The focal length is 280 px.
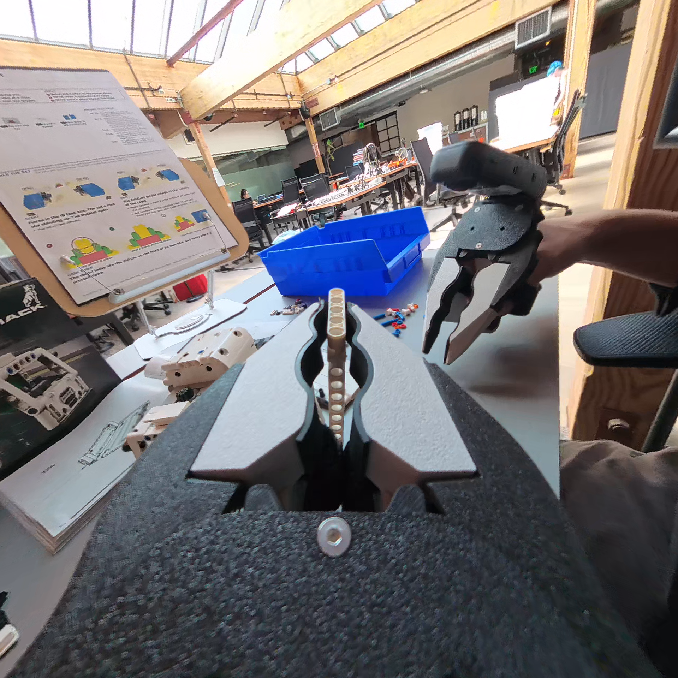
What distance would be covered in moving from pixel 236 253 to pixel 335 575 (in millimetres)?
610

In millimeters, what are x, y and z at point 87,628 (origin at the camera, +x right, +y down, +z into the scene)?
(-36, 42, 41)

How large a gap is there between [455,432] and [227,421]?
0.06 m

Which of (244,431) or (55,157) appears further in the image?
(55,157)

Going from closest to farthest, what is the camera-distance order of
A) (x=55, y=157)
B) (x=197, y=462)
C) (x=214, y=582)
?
(x=214, y=582)
(x=197, y=462)
(x=55, y=157)

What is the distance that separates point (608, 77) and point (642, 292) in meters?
6.57

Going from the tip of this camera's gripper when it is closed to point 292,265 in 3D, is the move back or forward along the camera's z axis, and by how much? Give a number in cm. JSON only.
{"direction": "forward", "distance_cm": 41.0}

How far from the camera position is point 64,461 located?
0.33m

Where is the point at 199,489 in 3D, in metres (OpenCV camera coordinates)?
(-0.030, 0.032, 0.060)

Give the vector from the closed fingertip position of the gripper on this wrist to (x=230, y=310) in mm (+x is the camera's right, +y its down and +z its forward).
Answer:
(-245, -50, 487)

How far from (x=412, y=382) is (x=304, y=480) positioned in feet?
0.45

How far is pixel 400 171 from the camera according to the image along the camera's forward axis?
14.056 feet

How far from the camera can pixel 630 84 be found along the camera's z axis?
53.4 cm

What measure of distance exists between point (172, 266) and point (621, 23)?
7674mm

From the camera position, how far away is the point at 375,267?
0.46m

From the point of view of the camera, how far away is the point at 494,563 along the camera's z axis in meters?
0.05

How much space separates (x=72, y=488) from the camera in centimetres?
28.7

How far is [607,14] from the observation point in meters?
4.36

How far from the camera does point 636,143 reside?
0.51m

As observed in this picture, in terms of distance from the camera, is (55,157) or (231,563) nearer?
(231,563)

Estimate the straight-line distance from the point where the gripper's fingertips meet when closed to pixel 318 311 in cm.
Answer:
2.9

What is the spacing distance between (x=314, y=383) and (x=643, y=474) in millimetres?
341

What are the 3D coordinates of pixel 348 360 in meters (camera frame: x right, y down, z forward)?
(0.011, 0.025, 0.335)

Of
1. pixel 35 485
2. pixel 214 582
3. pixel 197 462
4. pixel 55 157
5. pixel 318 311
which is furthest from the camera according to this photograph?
pixel 55 157

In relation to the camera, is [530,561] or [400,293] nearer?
[530,561]

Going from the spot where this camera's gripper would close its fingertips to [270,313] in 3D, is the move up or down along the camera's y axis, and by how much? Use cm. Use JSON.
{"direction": "up", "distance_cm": 3.7}

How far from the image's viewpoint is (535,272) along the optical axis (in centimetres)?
27.7
